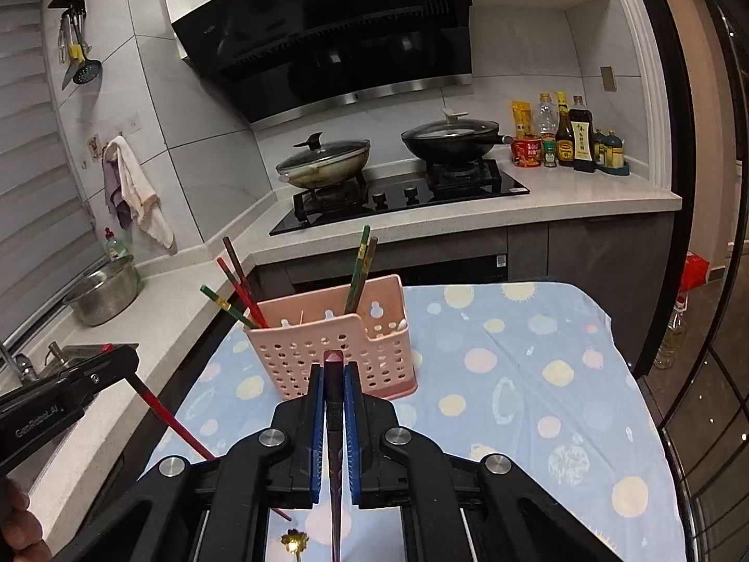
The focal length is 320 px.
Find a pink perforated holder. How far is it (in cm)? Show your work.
Location: (385, 357)
Opposite edges: (262, 363), (408, 333)
Size in pixels = √((408 - 262)² + (363 - 333)²) = 149 px
Actual size ≈ 17.6 cm
Depth = focal length × actual size / size in pixels = 320 × 17.6 / 149 = 37.8 cm
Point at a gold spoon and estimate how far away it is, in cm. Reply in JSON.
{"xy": [294, 541], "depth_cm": 24.9}
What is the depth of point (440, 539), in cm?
4.3
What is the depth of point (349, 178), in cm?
98.6
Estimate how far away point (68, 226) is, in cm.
81.4
